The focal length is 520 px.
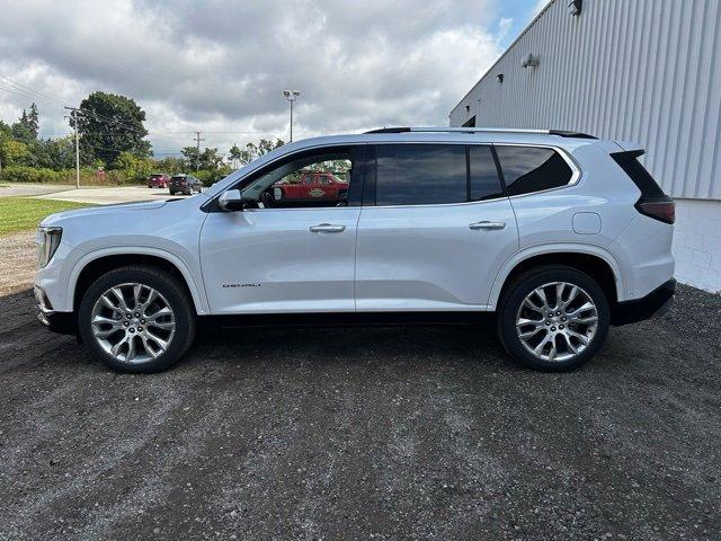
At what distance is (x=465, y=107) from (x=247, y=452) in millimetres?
28173

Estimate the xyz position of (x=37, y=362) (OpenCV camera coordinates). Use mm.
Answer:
(-2715, 772, 4355)

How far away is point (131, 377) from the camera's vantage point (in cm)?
404

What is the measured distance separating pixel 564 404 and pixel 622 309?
3.25ft

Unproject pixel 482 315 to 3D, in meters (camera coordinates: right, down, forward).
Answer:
(0.96, 0.35, 4.08)

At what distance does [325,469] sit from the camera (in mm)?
2820

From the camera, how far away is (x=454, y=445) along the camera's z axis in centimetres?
306

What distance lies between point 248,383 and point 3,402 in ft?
5.45

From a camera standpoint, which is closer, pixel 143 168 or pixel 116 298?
pixel 116 298

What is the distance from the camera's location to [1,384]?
153 inches

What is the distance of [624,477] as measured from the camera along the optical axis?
109 inches

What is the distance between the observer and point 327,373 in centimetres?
411

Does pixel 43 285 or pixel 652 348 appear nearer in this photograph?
pixel 43 285

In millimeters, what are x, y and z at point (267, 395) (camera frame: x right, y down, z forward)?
(-669, 896, 3727)

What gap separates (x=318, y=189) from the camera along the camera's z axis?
424 centimetres

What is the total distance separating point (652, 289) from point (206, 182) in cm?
6096

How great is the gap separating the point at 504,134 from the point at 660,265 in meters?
1.59

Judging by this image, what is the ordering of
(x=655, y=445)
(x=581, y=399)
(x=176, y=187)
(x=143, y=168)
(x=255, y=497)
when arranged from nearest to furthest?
(x=255, y=497) → (x=655, y=445) → (x=581, y=399) → (x=176, y=187) → (x=143, y=168)

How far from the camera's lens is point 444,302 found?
4.02 metres

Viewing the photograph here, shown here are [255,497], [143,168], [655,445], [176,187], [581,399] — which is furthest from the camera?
[143,168]

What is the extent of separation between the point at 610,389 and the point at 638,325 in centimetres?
208

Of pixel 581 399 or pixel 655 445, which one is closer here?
pixel 655 445

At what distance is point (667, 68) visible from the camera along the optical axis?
7.31 meters
